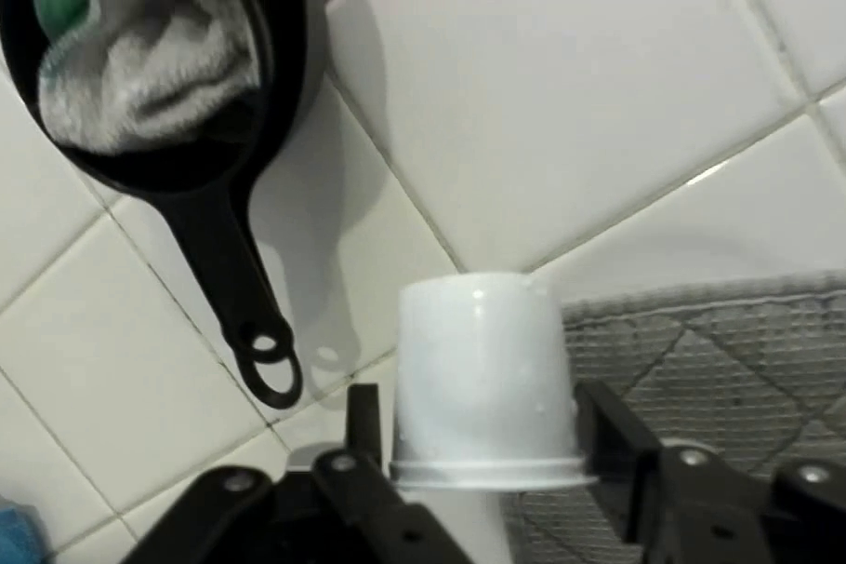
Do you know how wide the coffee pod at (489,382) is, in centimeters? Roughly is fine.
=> 4 centimeters
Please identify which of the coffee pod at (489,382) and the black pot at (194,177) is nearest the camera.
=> the coffee pod
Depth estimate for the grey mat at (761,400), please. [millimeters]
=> 219 millimeters
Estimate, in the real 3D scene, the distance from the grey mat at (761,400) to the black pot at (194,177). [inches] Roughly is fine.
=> 7 inches
